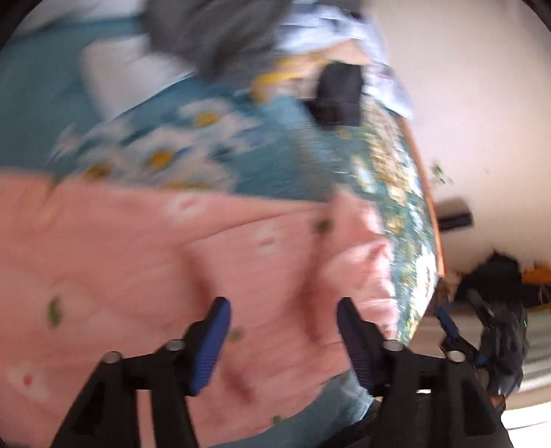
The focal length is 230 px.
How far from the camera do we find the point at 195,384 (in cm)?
6.4

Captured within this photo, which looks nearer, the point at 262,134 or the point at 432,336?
the point at 262,134

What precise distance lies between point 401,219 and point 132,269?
639 millimetres

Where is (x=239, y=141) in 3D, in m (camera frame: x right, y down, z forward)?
(-0.046, -0.107, 0.278)

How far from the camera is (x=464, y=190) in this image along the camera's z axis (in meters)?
1.53

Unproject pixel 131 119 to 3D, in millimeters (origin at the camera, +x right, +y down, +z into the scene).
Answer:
(-158, -118, 194)

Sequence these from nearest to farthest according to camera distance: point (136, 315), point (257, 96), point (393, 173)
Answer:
point (136, 315)
point (257, 96)
point (393, 173)

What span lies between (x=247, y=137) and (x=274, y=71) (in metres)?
0.10

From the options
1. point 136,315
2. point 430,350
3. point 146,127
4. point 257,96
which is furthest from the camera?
point 430,350

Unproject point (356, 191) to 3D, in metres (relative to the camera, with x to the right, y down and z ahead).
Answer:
(0.165, -0.068, 0.440)

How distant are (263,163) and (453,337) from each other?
14.71 inches

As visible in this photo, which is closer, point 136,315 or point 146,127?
point 136,315

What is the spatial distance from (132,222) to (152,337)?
3.81 inches

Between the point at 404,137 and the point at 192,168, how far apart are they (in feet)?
3.16

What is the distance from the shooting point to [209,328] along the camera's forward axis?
3.56 inches

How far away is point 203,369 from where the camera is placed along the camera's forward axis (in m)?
0.07

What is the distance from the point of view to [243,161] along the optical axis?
0.28 m

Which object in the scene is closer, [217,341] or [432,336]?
[217,341]

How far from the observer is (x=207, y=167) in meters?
0.24

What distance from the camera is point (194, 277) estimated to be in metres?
0.18

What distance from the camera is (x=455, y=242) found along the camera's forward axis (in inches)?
63.26

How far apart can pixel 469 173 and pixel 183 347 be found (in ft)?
7.56

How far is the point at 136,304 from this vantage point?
14.9 centimetres
